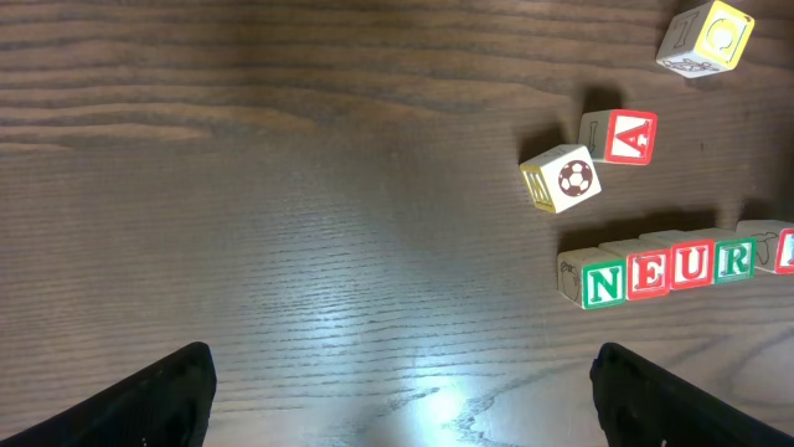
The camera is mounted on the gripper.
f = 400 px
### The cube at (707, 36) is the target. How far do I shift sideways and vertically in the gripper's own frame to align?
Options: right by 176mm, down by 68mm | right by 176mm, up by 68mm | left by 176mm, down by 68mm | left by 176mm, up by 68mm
right by 176mm, up by 68mm

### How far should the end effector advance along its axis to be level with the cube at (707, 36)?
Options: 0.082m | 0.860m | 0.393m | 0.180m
0.180m

